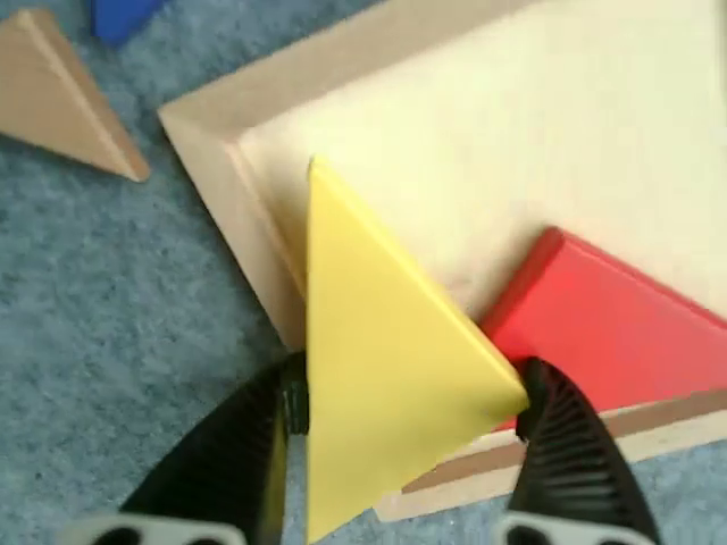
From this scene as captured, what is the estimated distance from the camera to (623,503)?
0.258ft

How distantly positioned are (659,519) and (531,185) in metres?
0.113

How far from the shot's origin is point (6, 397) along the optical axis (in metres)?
0.141

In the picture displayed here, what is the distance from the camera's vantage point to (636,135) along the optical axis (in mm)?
103

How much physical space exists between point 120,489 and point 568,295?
0.141 metres

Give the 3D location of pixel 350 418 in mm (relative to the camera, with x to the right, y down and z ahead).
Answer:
(-6, 32, 114)

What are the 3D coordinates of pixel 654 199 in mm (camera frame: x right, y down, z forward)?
(58, -15, 108)

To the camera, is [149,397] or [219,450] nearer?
[219,450]

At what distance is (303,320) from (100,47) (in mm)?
70

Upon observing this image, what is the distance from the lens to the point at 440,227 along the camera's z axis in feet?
0.370

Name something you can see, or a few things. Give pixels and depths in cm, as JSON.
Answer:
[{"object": "square wooden tray", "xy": [217, 170], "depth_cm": 10.3}, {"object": "red triangle", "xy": [601, 323], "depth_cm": 11.9}, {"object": "yellow triangle", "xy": [381, 352], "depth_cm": 10.6}]

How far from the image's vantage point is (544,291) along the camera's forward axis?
0.379 feet

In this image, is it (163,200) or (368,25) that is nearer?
(368,25)

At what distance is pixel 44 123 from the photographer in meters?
0.098

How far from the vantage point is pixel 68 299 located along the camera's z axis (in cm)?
12.7

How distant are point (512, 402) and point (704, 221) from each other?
0.185 ft

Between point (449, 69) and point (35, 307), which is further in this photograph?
point (35, 307)

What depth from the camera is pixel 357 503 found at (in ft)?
0.419
